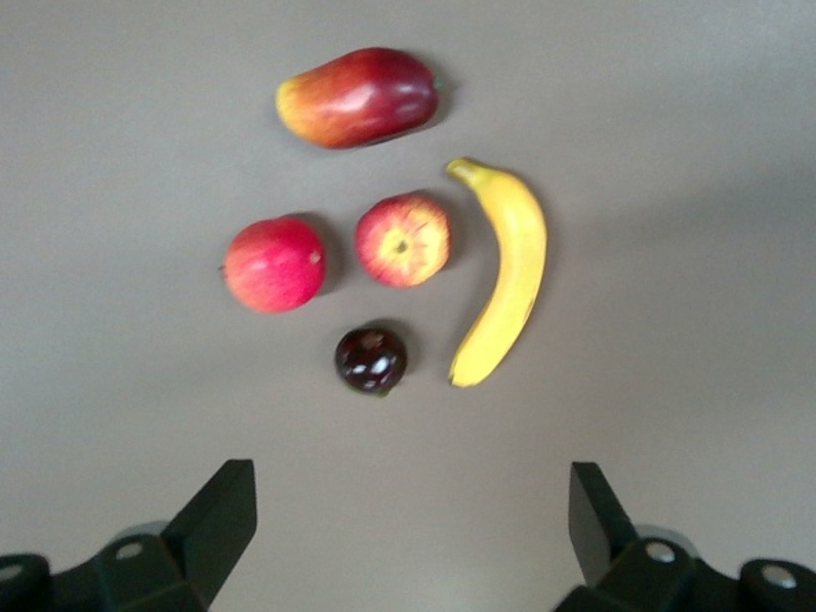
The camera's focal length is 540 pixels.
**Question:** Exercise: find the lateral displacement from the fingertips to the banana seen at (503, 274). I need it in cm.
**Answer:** Right by 5.6cm.

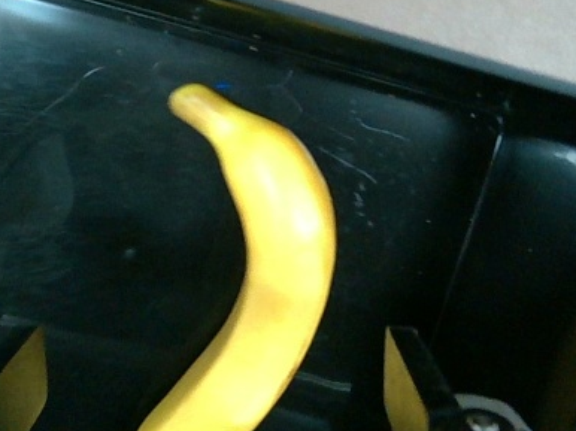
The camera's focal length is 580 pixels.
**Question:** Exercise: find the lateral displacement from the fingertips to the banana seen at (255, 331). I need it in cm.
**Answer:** Right by 1.2cm.

